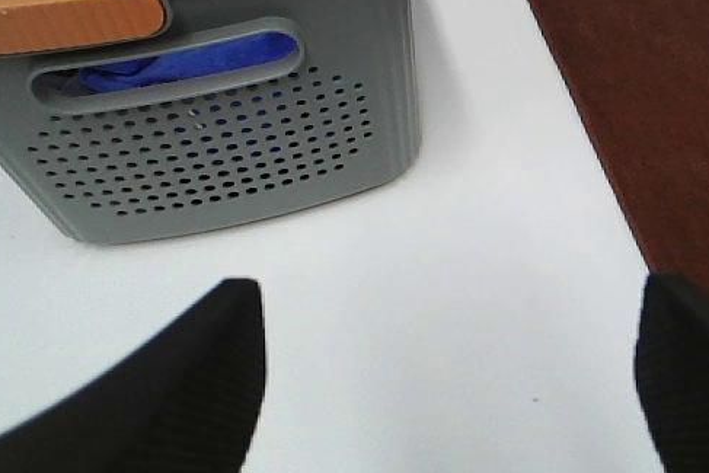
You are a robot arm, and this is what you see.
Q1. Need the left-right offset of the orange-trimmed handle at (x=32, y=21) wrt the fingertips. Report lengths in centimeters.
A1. 16.3 cm left

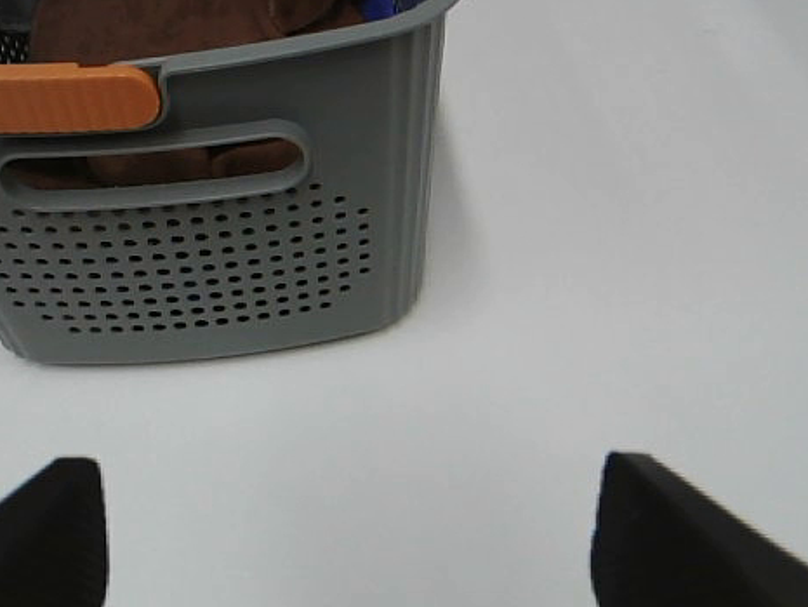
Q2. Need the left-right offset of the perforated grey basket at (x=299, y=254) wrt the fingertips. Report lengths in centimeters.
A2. 1.8 cm left

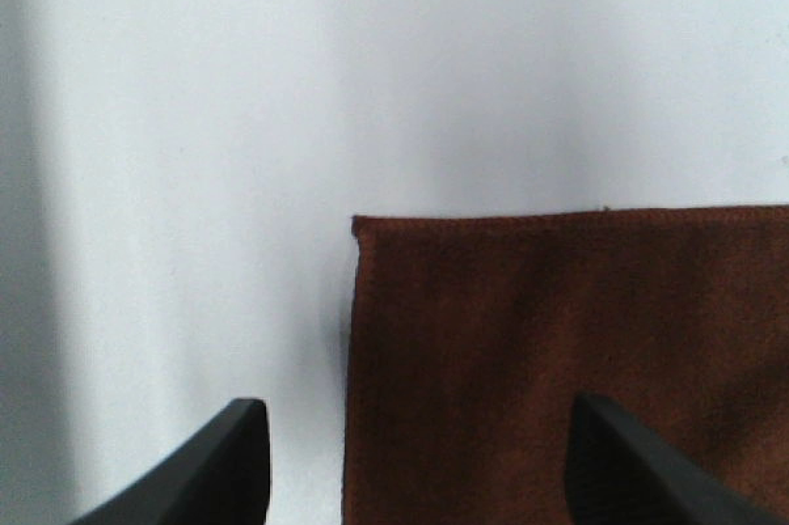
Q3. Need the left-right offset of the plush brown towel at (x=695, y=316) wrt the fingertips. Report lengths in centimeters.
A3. 8.1 cm right

